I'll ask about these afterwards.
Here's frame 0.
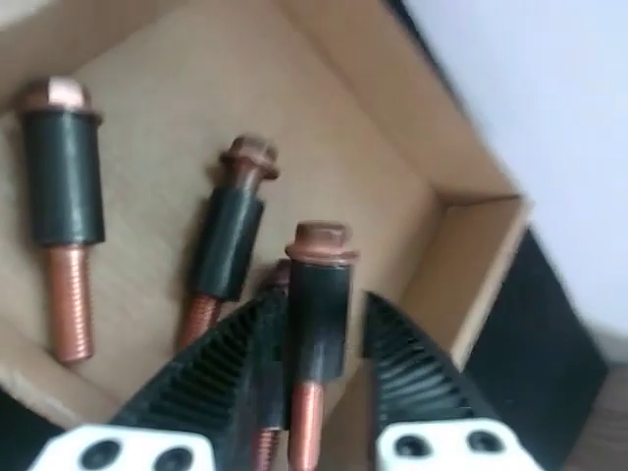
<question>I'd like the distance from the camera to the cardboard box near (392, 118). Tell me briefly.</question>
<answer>Close to 0.202 metres.</answer>
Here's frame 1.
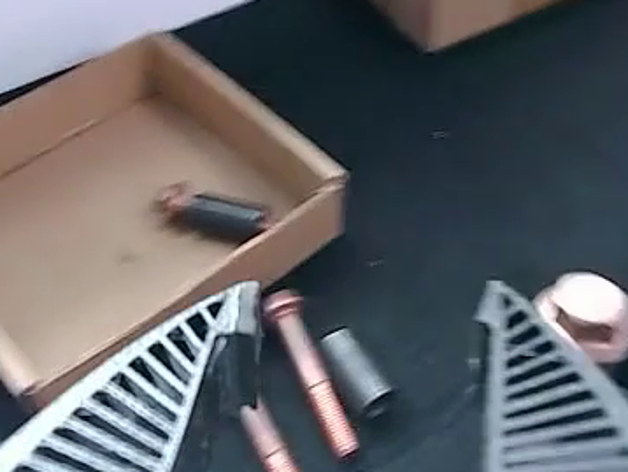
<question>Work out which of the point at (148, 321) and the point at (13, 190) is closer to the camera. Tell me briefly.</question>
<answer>Looks like the point at (148, 321).</answer>
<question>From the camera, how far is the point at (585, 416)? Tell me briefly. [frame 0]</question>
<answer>Somewhere near 0.265 metres.</answer>
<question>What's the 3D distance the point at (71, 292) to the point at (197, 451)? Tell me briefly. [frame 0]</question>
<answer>Roughly 0.080 metres.</answer>
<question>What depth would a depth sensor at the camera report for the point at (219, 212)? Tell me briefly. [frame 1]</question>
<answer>I'd estimate 0.360 metres.</answer>
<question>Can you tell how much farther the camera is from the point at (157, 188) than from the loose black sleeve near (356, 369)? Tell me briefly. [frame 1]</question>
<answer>Depth difference is 0.068 metres.</answer>
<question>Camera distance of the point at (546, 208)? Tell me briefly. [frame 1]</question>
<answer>It's roughly 0.387 metres from the lens.</answer>
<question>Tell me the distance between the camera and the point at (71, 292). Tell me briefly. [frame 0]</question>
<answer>Depth: 0.131 metres.</answer>
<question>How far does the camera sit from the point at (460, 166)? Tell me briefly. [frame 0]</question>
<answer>Roughly 0.204 metres.</answer>
